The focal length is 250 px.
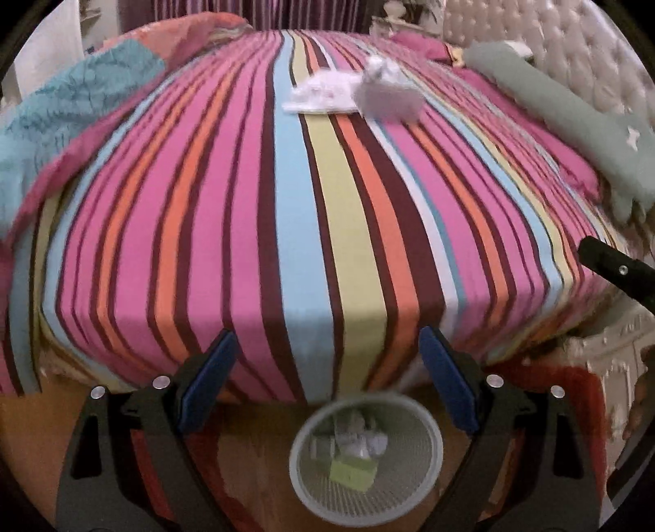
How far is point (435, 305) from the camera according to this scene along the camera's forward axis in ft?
0.566

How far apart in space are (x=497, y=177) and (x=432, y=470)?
465 mm

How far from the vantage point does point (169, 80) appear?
0.373 m

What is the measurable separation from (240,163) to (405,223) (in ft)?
0.522

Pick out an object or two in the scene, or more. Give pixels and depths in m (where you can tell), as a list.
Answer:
- striped bedspread (287, 229): 0.183 m
- white crumpled wad (389, 96): 0.261 m
- green box (352, 471): 0.382 m
- white mesh wastebasket (426, 487)

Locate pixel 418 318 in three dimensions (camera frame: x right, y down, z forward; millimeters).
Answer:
(66, 38, 173)

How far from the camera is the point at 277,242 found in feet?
0.583

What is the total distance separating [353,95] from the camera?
0.891 ft

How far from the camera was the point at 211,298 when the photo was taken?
15.6cm

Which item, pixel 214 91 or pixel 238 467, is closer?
pixel 214 91

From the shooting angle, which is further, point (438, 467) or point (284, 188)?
point (438, 467)

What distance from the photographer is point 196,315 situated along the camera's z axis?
0.151 meters

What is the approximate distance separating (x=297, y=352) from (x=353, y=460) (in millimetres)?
405

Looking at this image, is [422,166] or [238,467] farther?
[238,467]

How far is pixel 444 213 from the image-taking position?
0.207 m

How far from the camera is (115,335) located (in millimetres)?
144

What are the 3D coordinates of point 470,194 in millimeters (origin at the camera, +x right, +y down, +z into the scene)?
(150, -76, 228)

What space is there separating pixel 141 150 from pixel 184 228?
0.170 metres
